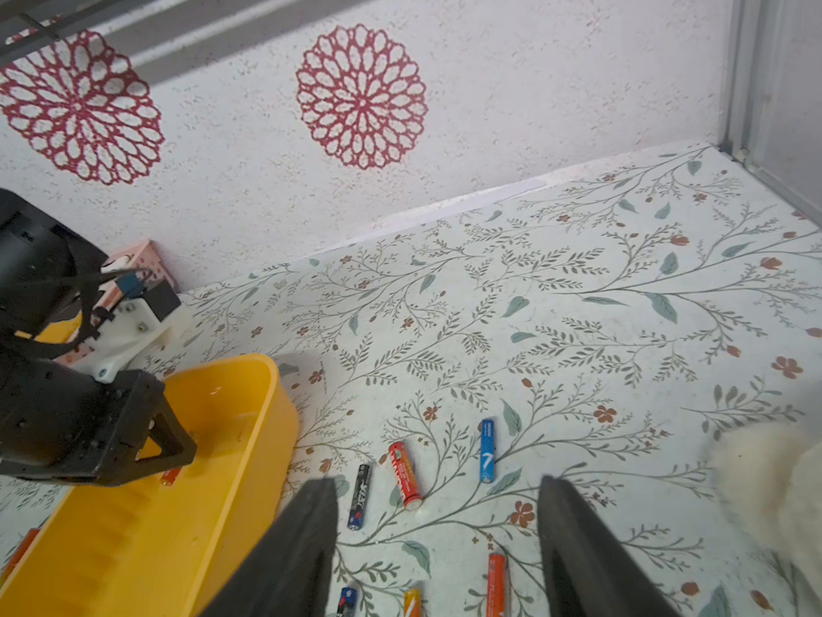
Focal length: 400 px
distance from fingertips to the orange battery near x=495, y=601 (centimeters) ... 18.9
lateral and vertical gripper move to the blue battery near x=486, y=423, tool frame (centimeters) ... 3.8 to the right, then 14.8 down
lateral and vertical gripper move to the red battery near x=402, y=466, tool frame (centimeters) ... 2.7 to the left, then 17.0 down
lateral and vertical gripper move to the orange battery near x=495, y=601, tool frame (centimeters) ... 3.3 to the right, then 17.3 down
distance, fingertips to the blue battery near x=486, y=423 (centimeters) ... 22.9
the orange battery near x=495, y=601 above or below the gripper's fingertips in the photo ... below
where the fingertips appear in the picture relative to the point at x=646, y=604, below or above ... above
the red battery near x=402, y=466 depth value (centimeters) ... 30.6
